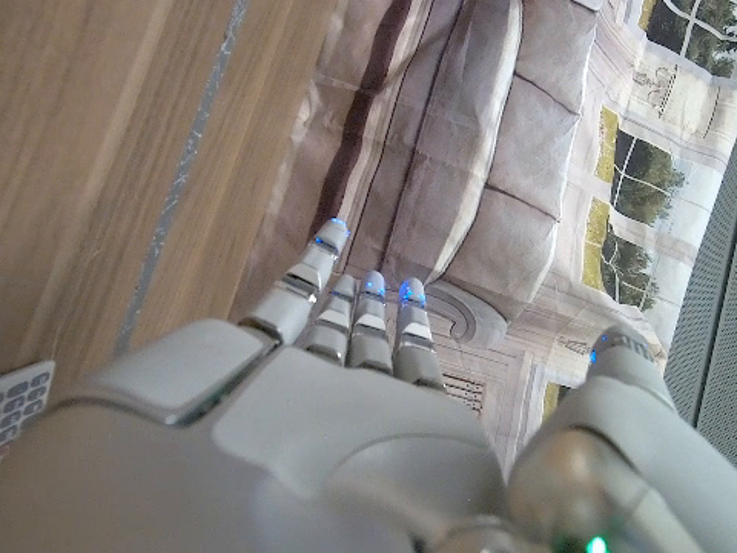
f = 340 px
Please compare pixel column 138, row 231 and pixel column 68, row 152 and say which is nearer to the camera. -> pixel column 68, row 152
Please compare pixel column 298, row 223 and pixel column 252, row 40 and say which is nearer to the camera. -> pixel column 252, row 40
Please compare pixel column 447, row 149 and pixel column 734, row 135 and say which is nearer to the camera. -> pixel column 447, row 149
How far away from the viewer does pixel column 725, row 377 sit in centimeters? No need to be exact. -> 104
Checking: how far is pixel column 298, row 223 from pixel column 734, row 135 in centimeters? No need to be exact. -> 89
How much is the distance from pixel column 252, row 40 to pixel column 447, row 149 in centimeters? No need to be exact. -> 30
